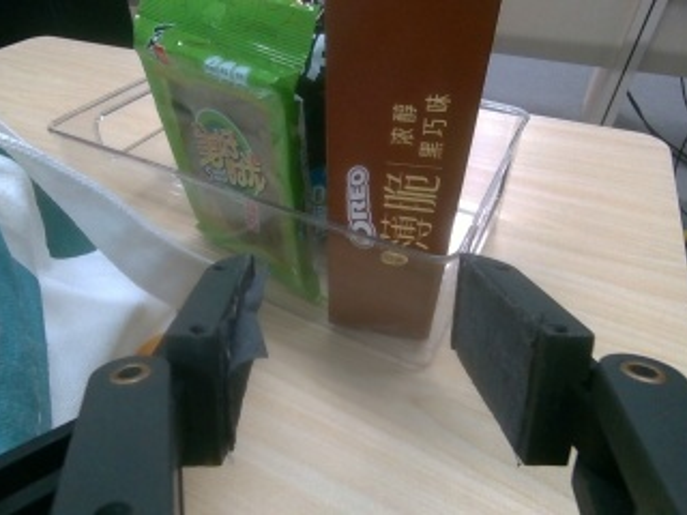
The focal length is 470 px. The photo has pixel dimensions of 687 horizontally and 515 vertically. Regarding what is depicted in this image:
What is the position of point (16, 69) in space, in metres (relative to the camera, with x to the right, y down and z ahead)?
(-0.403, -0.232, 0.546)

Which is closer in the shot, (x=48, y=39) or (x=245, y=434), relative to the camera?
(x=245, y=434)

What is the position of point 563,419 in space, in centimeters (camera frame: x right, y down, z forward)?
(3.5, 2.6, 7.6)

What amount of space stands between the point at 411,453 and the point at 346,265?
9.0 cm

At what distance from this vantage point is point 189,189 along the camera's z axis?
9.62 inches

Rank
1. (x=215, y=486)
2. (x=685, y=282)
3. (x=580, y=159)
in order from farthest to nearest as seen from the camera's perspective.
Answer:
1. (x=580, y=159)
2. (x=685, y=282)
3. (x=215, y=486)

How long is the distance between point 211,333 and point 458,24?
4.97 inches

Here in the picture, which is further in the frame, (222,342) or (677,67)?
(677,67)

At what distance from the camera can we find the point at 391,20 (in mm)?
148

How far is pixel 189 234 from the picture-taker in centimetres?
31.8

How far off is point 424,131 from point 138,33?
0.493ft

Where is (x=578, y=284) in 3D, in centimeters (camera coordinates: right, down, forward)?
(14.4, 1.6, 29.5)

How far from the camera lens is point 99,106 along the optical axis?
0.30m

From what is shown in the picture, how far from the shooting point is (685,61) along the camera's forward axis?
4.348 feet

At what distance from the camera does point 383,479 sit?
20.3 cm

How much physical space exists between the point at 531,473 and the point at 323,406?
0.10 metres

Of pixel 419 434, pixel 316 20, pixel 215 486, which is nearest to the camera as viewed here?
pixel 316 20

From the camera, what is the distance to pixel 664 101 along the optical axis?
1997 millimetres

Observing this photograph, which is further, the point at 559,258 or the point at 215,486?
the point at 559,258

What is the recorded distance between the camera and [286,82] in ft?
0.57

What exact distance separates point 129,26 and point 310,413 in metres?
1.46

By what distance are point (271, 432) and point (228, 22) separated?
181 millimetres

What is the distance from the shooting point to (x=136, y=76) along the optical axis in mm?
533
